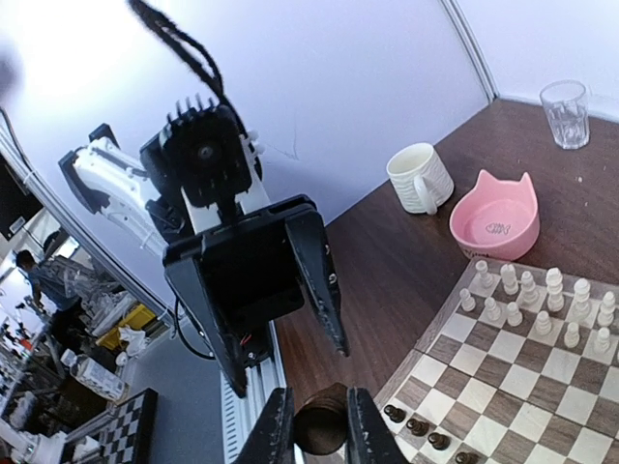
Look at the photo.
**Question:** I'm trying to figure out if the surface at (235, 175) or the surface at (256, 120) is closer to the camera. Which?
**Answer:** the surface at (235, 175)

**Question:** Estimate depth: the surface at (355, 63).
**Answer:** 64.5 centimeters

**Question:** Distance from camera: which is greater, the surface at (266, 68) or the surface at (521, 241)?
**Answer:** the surface at (266, 68)

**Question:** What's the camera's distance to the surface at (281, 74)?
**Answer:** 62.2 centimeters

